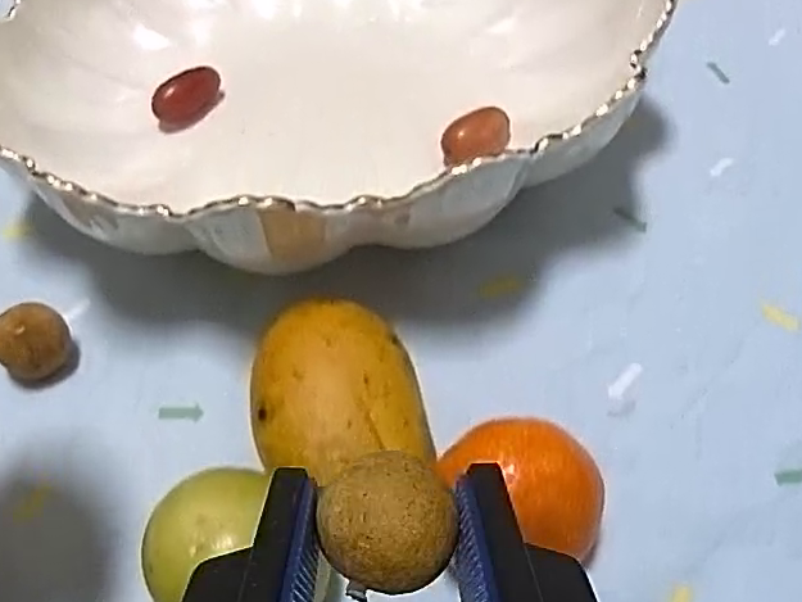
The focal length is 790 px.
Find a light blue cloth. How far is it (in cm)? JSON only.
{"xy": [746, 304], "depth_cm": 25.4}
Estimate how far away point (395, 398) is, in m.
0.21
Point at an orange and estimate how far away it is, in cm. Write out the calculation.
Position in the image: (553, 478)
Opposite edges: (467, 431), (600, 524)
Size in the image = sqrt((600 - 467)^2 + (524 - 431)^2) = 162 px
Physical size: about 4.0 cm
Depth = focal length * physical size / size in the image = 790 * 4.0 / 162 = 19.5 cm
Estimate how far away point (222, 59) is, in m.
0.36
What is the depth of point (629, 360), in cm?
24.5
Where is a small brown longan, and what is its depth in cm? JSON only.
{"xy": [34, 345], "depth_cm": 24.2}
